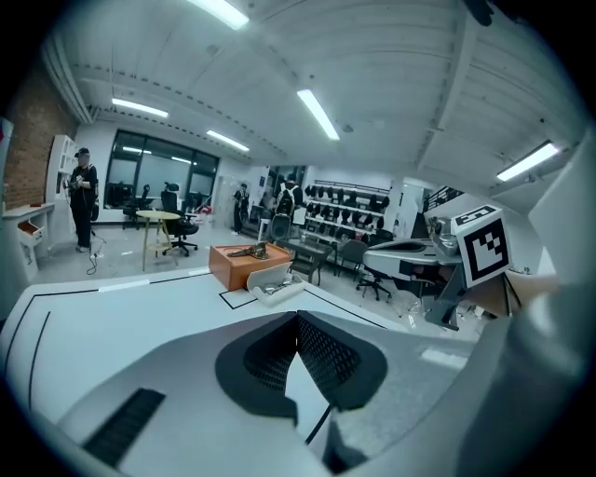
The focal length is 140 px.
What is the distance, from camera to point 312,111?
5.132 ft

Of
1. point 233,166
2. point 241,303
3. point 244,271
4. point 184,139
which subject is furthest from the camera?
point 233,166

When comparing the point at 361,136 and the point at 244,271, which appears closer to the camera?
the point at 244,271

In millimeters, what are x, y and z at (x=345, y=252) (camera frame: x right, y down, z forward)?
(908, 242, 2563)

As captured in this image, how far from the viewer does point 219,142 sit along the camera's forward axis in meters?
3.605

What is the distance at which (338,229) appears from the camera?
313.8 centimetres

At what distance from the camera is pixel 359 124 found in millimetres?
1968

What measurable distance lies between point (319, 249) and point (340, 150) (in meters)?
2.885

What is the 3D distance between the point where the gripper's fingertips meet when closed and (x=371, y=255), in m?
0.125

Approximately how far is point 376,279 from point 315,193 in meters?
2.318

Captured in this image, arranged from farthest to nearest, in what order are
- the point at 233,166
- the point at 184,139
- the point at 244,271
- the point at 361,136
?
the point at 233,166 > the point at 184,139 > the point at 361,136 > the point at 244,271

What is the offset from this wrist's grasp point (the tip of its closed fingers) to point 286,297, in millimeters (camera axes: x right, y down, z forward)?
(-37, 104, 256)

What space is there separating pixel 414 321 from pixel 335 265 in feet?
5.762

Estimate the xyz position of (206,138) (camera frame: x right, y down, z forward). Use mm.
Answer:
(-2848, -3210, 3387)

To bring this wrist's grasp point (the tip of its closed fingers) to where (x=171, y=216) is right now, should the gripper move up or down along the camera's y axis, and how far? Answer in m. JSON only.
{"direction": "up", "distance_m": 0.372}

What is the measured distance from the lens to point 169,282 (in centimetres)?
28.1

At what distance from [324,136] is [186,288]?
356.3cm

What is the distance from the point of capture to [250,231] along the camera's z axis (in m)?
4.518

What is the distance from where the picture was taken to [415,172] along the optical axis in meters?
2.537

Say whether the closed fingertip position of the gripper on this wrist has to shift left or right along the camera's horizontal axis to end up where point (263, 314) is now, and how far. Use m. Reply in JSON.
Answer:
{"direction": "left", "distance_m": 0.084}

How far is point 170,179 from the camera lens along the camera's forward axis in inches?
128.20

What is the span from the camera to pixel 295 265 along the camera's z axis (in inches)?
76.43

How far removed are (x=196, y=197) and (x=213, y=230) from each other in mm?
1477

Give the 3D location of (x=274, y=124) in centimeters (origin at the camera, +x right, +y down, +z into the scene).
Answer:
(-49.9, -256.1, 256.4)

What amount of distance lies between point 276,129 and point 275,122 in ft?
0.850

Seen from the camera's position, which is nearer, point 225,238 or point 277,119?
point 277,119

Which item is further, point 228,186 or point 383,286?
point 228,186
